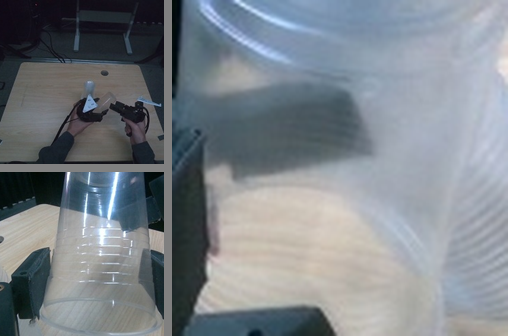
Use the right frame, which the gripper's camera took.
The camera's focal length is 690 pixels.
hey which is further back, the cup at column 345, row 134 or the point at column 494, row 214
The point at column 494, row 214.
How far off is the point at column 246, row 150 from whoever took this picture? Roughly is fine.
5 in.
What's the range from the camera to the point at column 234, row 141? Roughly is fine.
5 in.
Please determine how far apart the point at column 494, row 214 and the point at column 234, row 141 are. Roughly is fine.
5 in.
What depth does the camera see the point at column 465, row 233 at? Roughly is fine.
9 in.
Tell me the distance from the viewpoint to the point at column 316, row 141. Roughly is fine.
5 in.
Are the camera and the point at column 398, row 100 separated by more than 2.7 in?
Yes.
